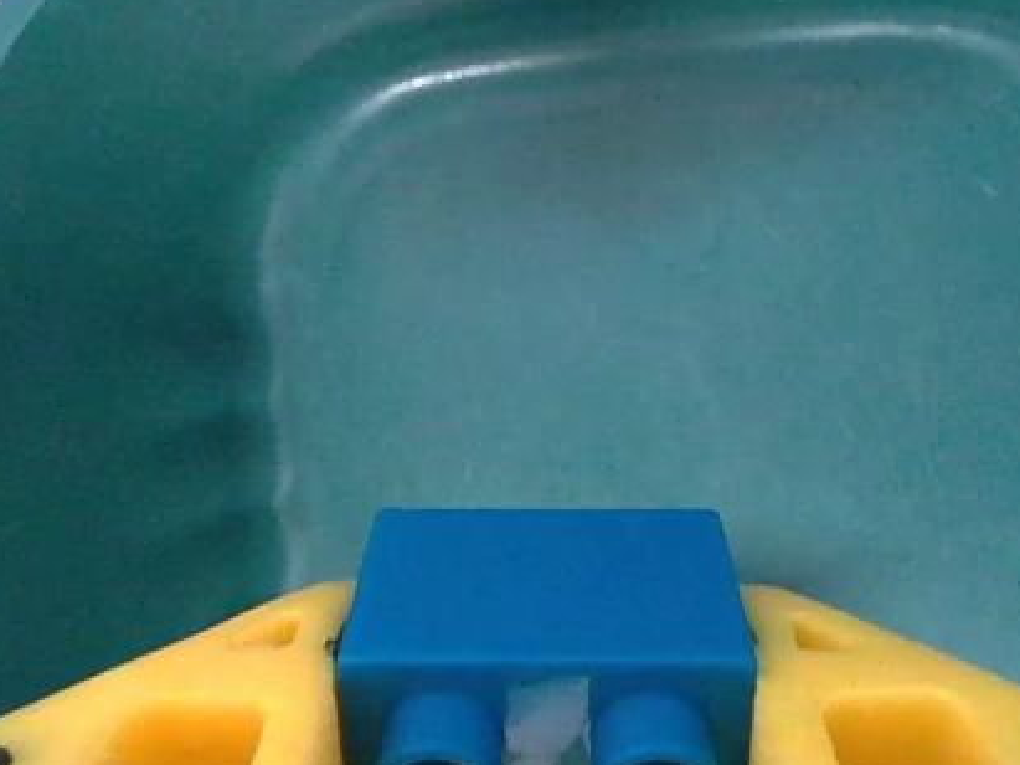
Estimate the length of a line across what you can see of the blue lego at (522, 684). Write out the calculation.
Physical size ~ 3.0 cm
Opposite edges: (338, 684), (753, 684)
Apparent size = 753 - 338 = 415 px
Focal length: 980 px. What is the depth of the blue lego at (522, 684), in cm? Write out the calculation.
Depth = focal length * physical size / apparent size = 980 * 3.0 / 415 = 7.1 cm
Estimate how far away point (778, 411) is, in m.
0.153
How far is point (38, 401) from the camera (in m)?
0.126
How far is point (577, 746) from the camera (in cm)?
7.1
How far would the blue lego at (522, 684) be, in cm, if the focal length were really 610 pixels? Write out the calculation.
Depth = focal length * physical size / apparent size = 610 * 3.0 / 415 = 4.4 cm
